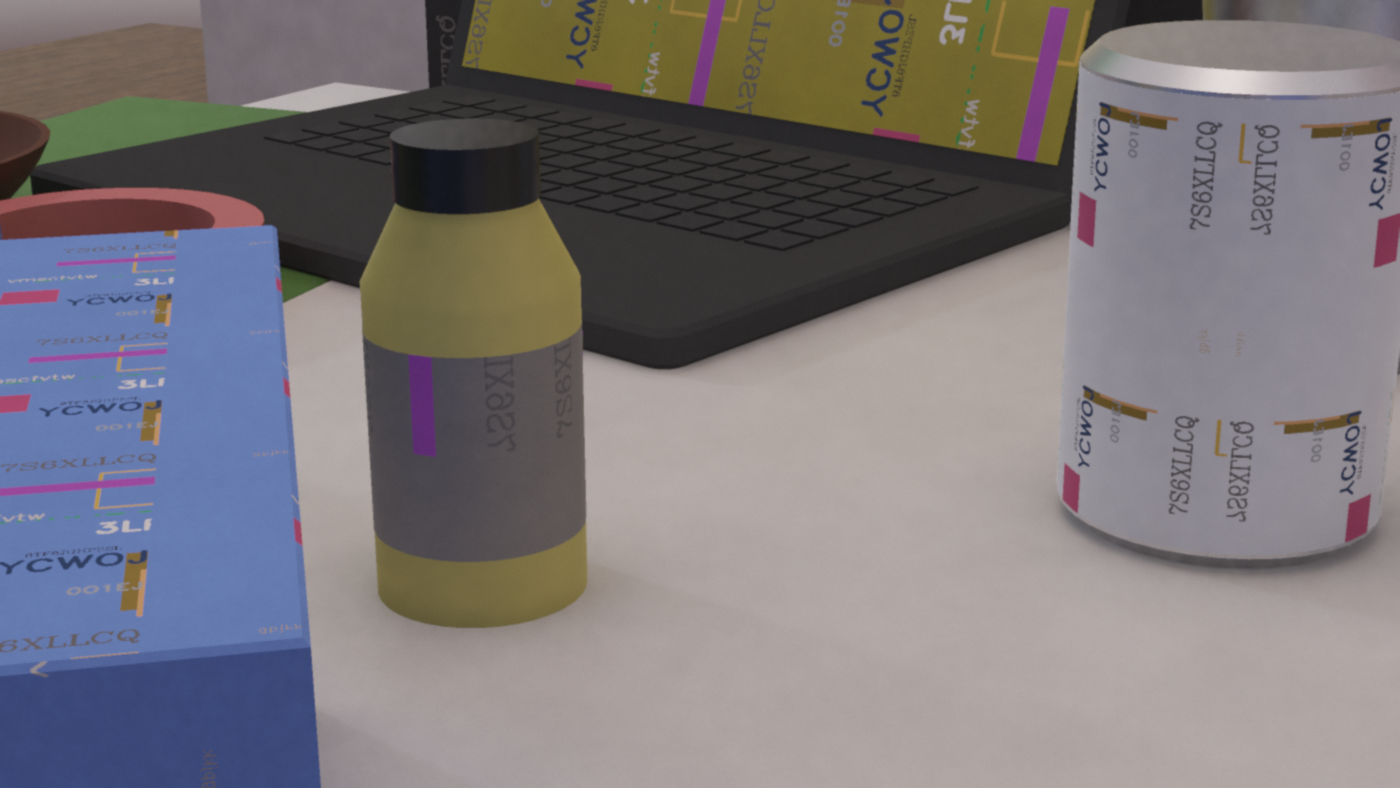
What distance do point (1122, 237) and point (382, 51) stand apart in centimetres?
254.1

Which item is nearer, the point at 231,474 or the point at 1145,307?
the point at 231,474

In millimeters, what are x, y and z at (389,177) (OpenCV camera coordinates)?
(-113, -79, 770)

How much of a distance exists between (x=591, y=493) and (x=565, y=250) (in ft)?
0.298

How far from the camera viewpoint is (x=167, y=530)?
0.241 m

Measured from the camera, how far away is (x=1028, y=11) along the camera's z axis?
0.757 meters

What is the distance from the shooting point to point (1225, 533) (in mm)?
458

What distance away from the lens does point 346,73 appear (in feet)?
9.658

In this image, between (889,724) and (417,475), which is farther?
(417,475)

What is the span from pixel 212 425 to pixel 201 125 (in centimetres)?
67.2

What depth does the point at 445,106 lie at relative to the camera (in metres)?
0.888

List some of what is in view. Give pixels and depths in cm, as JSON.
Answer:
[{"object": "can", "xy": [1232, 290], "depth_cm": 44.0}]

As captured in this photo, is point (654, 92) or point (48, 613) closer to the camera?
point (48, 613)

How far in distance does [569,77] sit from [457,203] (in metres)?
0.488

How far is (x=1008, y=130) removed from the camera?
0.758 m

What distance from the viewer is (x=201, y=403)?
0.926 feet

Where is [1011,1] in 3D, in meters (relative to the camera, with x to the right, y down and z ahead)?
(0.113, -0.142, 0.761)

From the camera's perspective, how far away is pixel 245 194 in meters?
0.746
